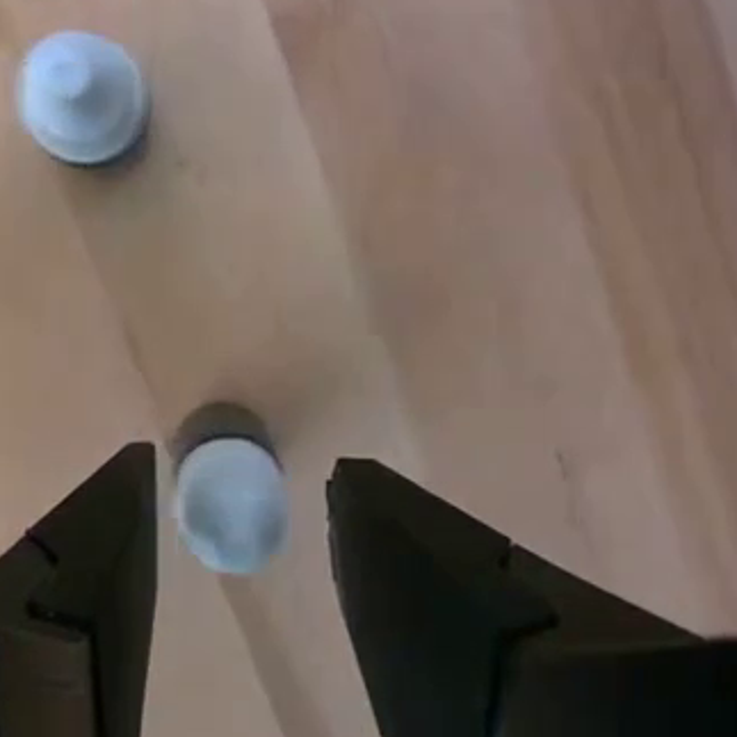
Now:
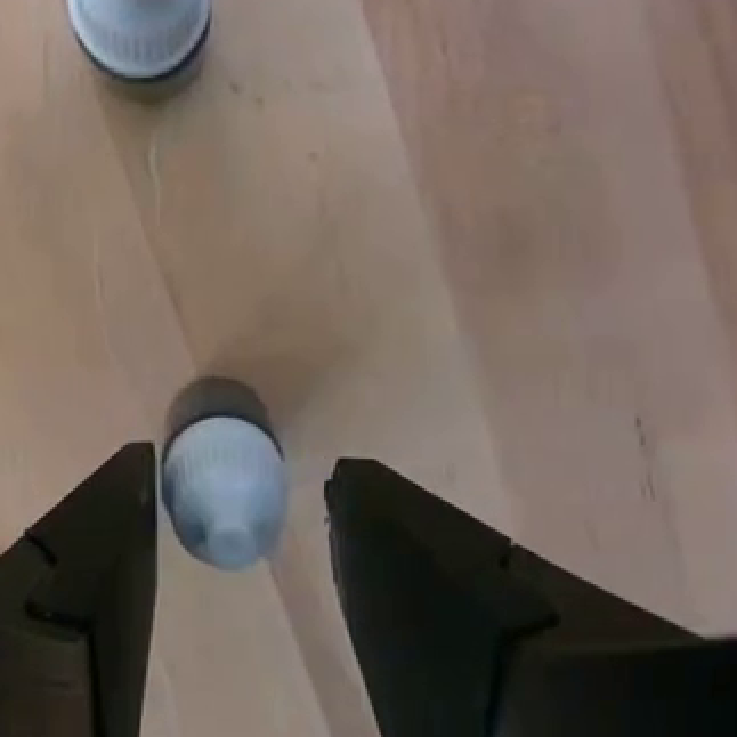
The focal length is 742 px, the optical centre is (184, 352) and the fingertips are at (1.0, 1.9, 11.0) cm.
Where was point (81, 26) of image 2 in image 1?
[32, 126]
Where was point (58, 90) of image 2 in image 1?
[22, 168]
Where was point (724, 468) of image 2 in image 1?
[643, 494]
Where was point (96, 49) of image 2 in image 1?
[48, 144]
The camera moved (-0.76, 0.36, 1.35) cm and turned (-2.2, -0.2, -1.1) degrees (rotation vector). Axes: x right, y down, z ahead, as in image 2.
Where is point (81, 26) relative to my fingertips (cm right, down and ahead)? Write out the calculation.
Same point in image 1: (32, 126)
Lens distortion: small
Corrected for the turn = (32, 126) rotated by (2.2, 0.2, 1.1) degrees = (37, 92)
Disparity in y = 92 - 26 = 66 px
Pixels from centre = 92 - 352 = -260 px
Depth = (focal length * move down - pixels from centre * move ahead) / disparity = (742 * 0.36 - (-260) * 1.35) / 66 = (267.12 - (-351)) / 66 = 618.12 / 66 = 9.4 cm
Right of the camera = (x - centre x) * depth / focal length = (81 - 184) * 9.4 / 742 = -1.3 cm
Down from the camera = (y - centre y) * depth / focal length = (26 - 352) * 9.4 / 742 = -4.1 cm
Offset = (right, down, depth) - fingertips = (-1.3, -4.1, 9.4) - (1.0, 1.9, 11.0) = (-2.3, -6.0, -1.6) cm
Between the fingers? no
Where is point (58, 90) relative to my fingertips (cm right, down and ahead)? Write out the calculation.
Same point in image 1: (22, 168)
Lens distortion: small
Corrected for the turn = (22, 168) rotated by (2.2, 0.2, 1.1) degrees = (27, 135)
Disparity in y = 135 - 90 = 45 px
Pixels from centre = 135 - 352 = -217 px
Depth = (focal length * move down - pixels from centre * move ahead) / disparity = (742 * 0.36 - (-217) * 1.35) / 45 = (267.12 - (-292.95)) / 45 = 560.07 / 45 = 12.4 cm
Right of the camera = (x - centre x) * depth / focal length = (58 - 184) * 12.4 / 742 = -2.1 cm
Down from the camera = (y - centre y) * depth / focal length = (90 - 352) * 12.4 / 742 = -4.4 cm
Offset = (right, down, depth) - fingertips = (-2.1, -4.4, 12.4) - (1.0, 1.9, 11.0) = (-3.1, -6.3, 1.4) cm
Between the fingers? no
